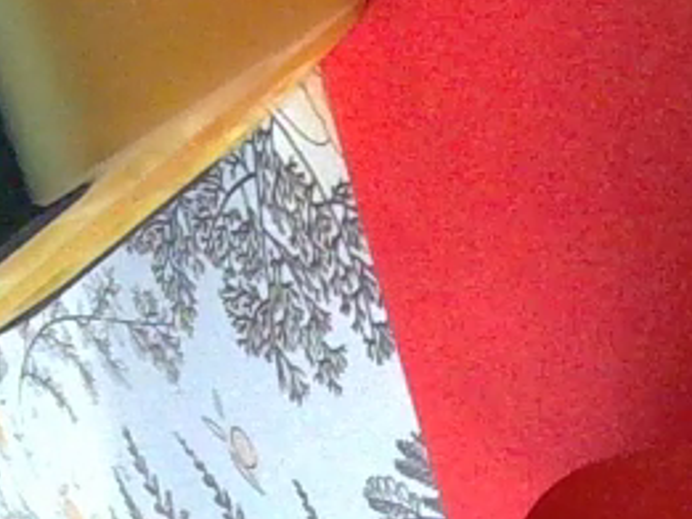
| the surface at (133, 300) depth estimate (meters) | 0.194 |
| nearer to lens (the surface at (595, 56) / the surface at (102, 350)) | surface at (595, 56) |
| depth at the surface at (218, 446) (meters) | 0.182 |
| the surface at (650, 456) depth from viewpoint (meters) | 0.092 |
| 3D distance between the surface at (218, 446) and the surface at (102, 350) (meters) | 0.047 |
| the surface at (502, 62) to the surface at (133, 300) dist (meters) | 0.117 |
| real distance the surface at (650, 456) to the surface at (539, 104) (meters) | 0.034 |
